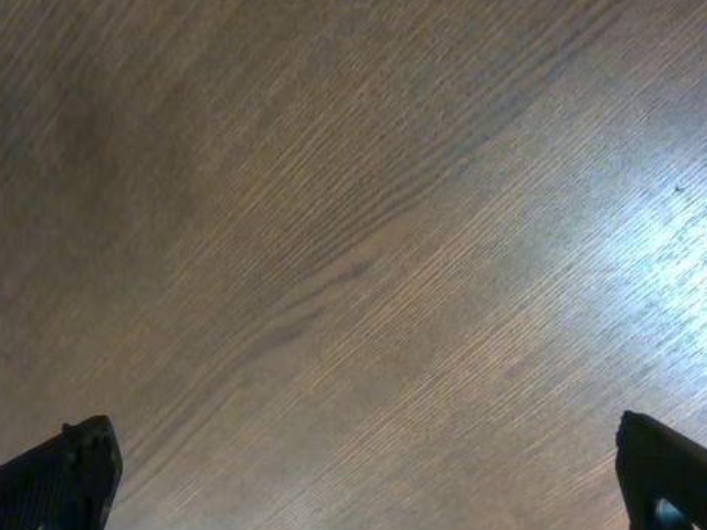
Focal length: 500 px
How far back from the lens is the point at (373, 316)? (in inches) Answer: 10.7
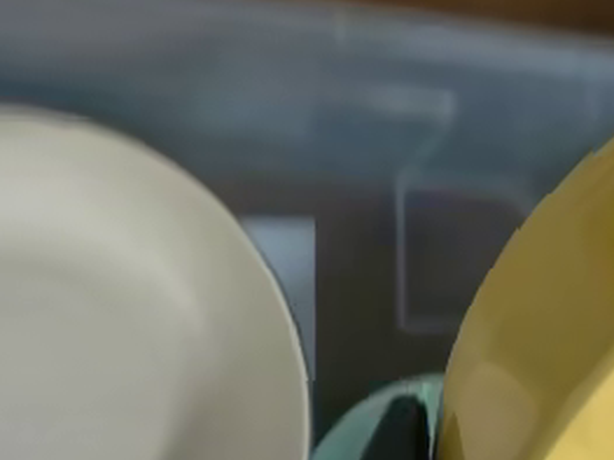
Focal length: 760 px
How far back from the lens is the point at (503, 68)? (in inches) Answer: 13.3
